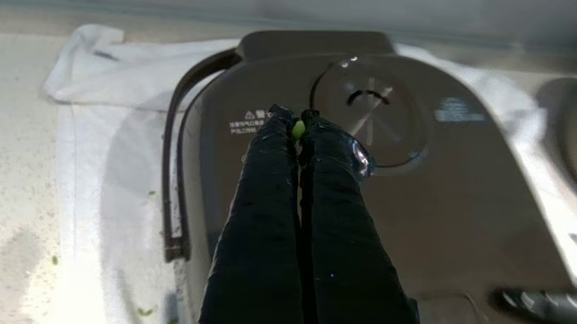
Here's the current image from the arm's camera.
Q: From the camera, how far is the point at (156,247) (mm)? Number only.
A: 460
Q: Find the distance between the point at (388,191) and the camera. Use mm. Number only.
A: 315
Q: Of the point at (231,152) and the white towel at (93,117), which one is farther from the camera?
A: white towel at (93,117)
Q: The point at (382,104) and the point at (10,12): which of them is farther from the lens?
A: point at (10,12)
